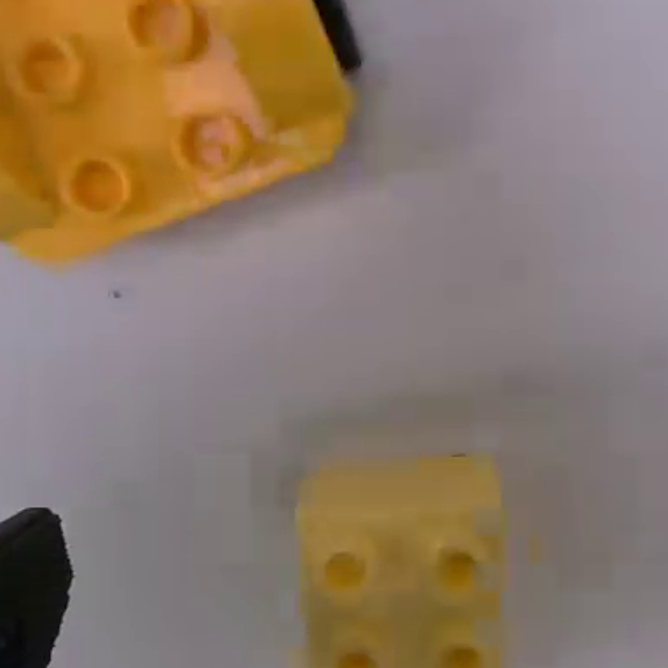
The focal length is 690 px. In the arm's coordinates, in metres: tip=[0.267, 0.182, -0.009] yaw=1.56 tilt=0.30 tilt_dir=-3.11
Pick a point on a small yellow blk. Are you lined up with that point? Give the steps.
Small yellow blk: at (403, 583)
Spot straight below the gripper: (396, 526)
Error right in the picture ≈ 0.001 m
Error up in the picture ≈ -0.009 m
Picture right, in the arm's axes = (cos(yaw), sin(yaw)) = (cos(1.56), sin(1.56)) = (0.011, 1.000)
Picture up, in the arm's axes = (-sin(yaw), cos(yaw)) = (-1.000, 0.011)
Move = error right × picture right + error up × picture up = 0.001 × (0.011, 1.000) + (-0.009) × (-1.000, 0.011) = (0.009, 0.001) m
New position = tip + move = (0.267, 0.182) + (0.009, 0.001) = (0.276, 0.183) m
Distance to move = √(0.009² + 0.001²) = 0.009 m
Lined up (within 0.02 m)? 0.009 < 0.02, so yes
